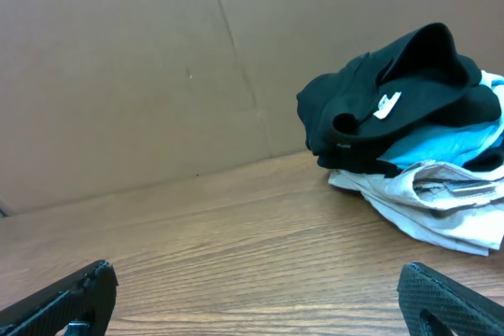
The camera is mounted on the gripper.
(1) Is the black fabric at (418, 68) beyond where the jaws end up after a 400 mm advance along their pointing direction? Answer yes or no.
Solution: no
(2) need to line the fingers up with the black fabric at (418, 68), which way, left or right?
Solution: right
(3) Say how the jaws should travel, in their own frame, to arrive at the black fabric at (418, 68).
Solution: right by 164 mm, up by 35 mm and forward by 251 mm
